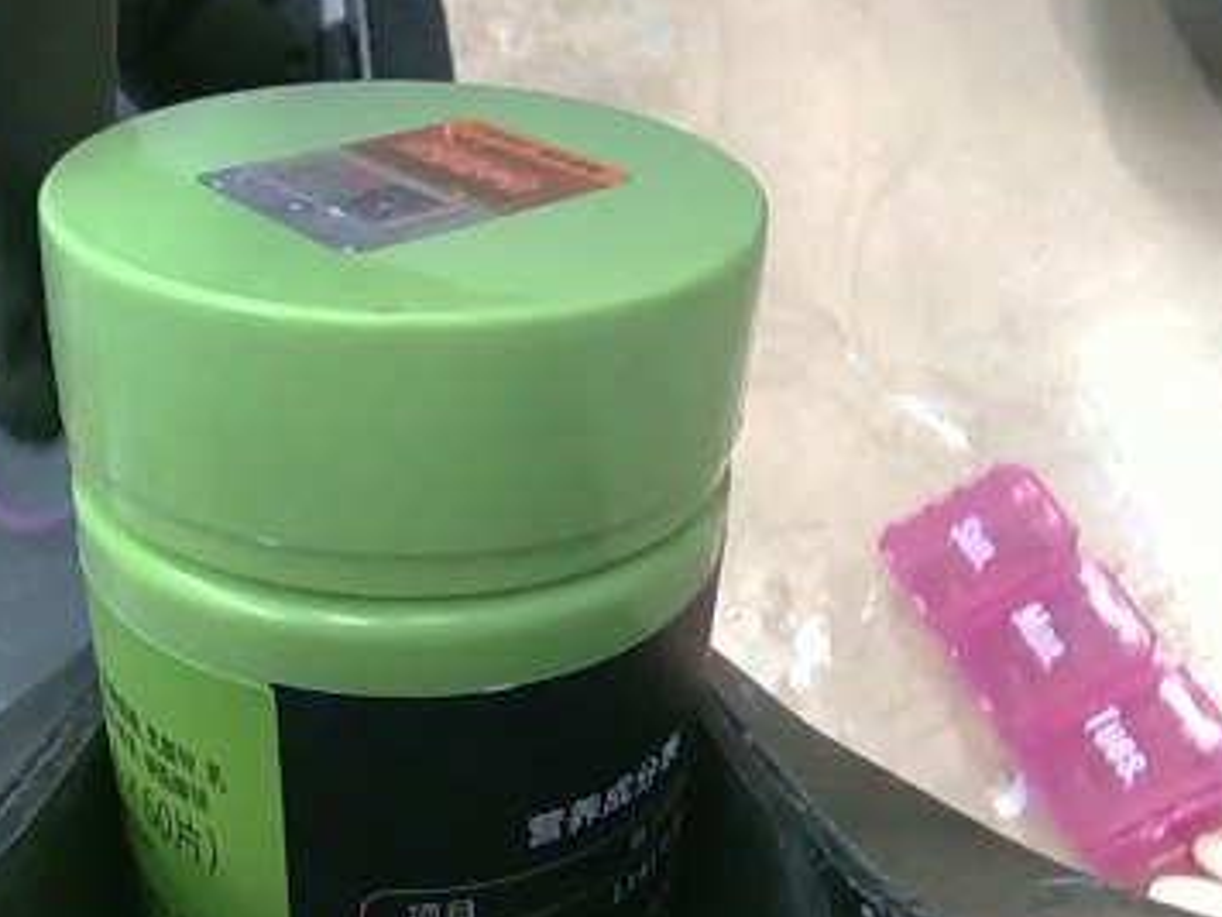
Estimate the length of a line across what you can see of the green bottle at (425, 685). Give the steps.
Actual size ≈ 4.3 cm
Edge pixels: (104, 685), (698, 685)
Size in the image = 698 − 104 = 594 px
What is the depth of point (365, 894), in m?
0.092
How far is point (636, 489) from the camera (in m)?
0.082
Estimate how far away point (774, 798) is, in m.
0.096
